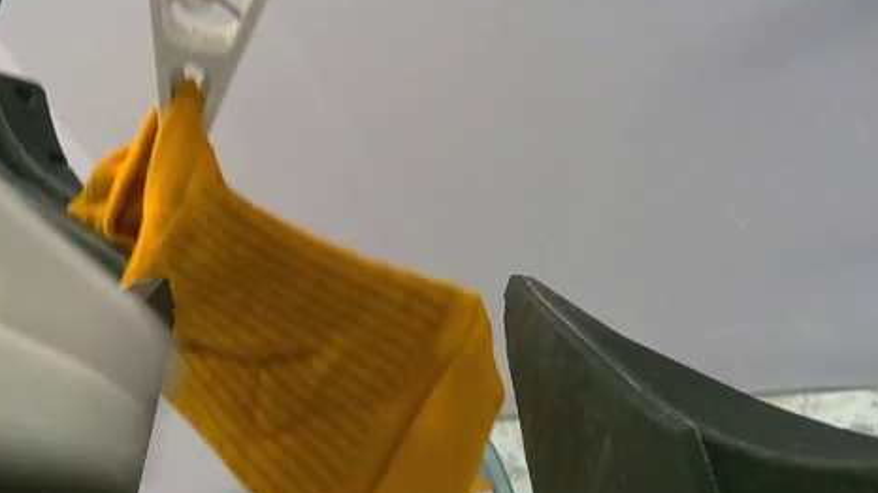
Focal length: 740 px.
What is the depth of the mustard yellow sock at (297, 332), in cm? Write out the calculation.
Actual size ≈ 6.0 cm
Opposite edges: (189, 419), (381, 265)
Size in pixels = sqrt((381 - 189)^2 + (419 - 265)^2) = 246 px
Depth = focal length * actual size / size in pixels = 740 * 6.0 / 246 = 18.0 cm
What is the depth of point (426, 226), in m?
0.683
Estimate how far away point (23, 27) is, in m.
0.873
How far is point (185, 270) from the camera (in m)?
0.174
